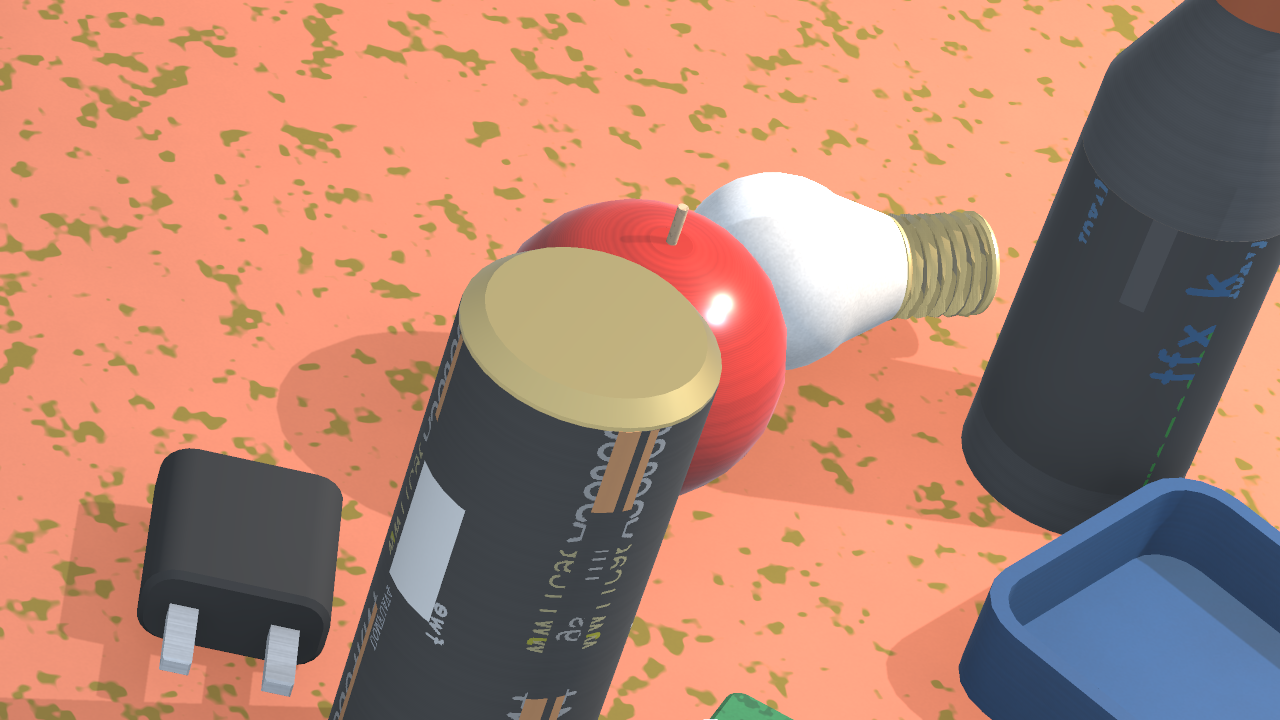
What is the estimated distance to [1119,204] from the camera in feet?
3.744

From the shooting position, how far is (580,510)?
0.984 metres

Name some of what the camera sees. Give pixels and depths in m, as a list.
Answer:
- charger (240, 562): 1.079 m

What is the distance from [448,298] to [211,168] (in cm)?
6.7

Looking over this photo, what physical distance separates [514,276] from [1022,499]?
0.236 meters

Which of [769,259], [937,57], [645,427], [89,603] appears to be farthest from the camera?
[937,57]

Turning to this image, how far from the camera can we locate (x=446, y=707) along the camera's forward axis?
1.019 meters

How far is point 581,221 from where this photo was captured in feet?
3.733

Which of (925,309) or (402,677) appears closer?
(402,677)

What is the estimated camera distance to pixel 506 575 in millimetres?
995

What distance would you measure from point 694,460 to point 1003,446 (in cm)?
9.4

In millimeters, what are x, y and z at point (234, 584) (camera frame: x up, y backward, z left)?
(-48, -1074, 86)

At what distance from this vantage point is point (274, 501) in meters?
1.097

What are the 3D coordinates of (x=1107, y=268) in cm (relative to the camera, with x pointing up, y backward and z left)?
(2.1, -115.0, -10.6)

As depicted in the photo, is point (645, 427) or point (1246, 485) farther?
point (1246, 485)

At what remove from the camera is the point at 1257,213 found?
1.135 metres

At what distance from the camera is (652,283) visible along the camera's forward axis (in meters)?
1.002

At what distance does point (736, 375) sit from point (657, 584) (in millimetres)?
53
